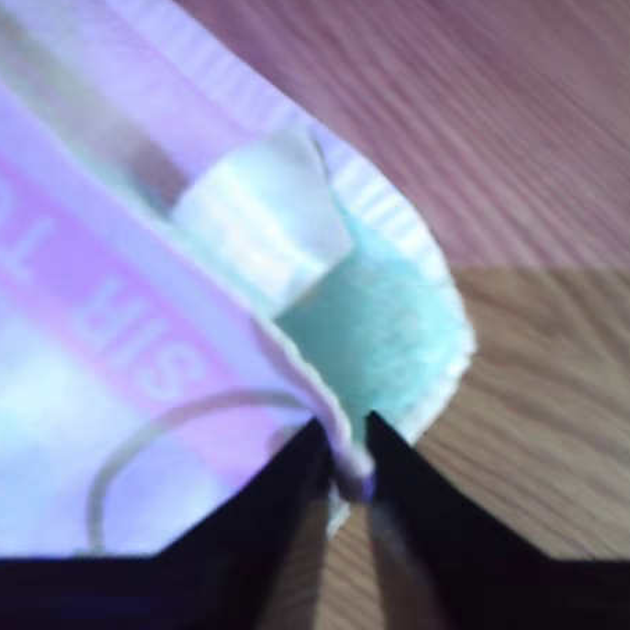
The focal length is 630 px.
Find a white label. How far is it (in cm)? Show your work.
Location: (266, 220)
Edges: (222, 260), (325, 171)
Size in pixels = √((325 - 222)² + (260 - 171)²) = 136 px
True size ≈ 3.5 cm
Distance = focal length · true size / size in pixels = 630 · 3.5 / 136 = 16.2 cm
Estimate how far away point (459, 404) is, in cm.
16.4
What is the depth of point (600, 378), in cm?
16.9
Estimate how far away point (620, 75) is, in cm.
18.0
